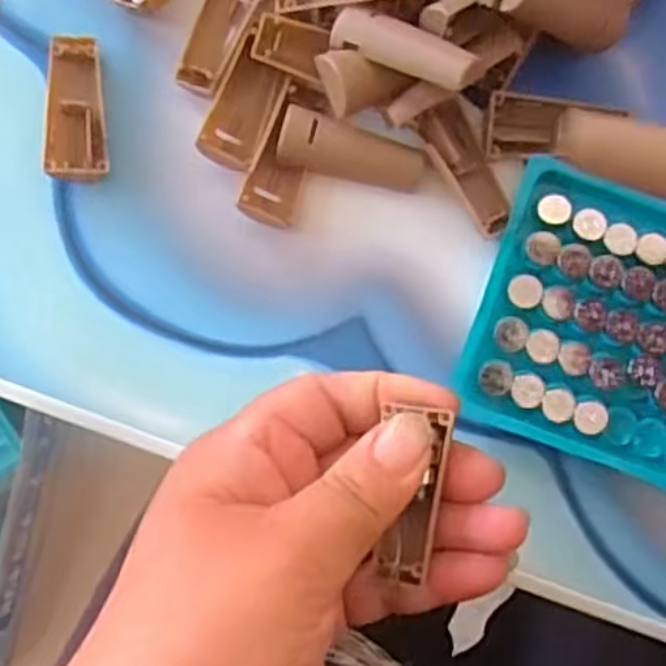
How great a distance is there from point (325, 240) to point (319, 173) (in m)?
0.02

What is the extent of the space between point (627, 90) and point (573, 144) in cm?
9.8

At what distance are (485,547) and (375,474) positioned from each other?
1.55 inches

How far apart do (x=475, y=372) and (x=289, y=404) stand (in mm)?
76

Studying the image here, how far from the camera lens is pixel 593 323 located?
11.65 inches

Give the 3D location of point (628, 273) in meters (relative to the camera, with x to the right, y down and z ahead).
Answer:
(0.101, -0.020, 0.296)

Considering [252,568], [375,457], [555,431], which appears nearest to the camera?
[252,568]

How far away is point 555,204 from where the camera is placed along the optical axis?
0.985ft

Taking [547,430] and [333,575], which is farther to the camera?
[547,430]

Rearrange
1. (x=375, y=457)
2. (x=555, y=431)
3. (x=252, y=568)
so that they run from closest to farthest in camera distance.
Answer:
1. (x=252, y=568)
2. (x=375, y=457)
3. (x=555, y=431)

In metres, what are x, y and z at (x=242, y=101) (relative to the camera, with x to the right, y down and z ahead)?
(-0.032, -0.081, 0.301)

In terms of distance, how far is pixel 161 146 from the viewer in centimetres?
30.7

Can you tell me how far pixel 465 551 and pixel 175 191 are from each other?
15.9 centimetres

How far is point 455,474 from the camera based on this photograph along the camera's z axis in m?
0.24

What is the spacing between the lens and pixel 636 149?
0.23 m

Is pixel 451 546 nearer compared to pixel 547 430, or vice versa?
pixel 451 546

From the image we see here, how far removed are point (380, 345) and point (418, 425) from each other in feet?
0.23

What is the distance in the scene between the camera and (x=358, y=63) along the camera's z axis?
0.924 ft

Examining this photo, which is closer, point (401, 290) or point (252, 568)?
point (252, 568)

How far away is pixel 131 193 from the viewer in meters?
0.30

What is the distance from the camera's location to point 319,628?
0.21 m

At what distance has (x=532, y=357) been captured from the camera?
292mm

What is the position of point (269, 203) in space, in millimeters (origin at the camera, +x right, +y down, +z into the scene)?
(-22, -45, 298)
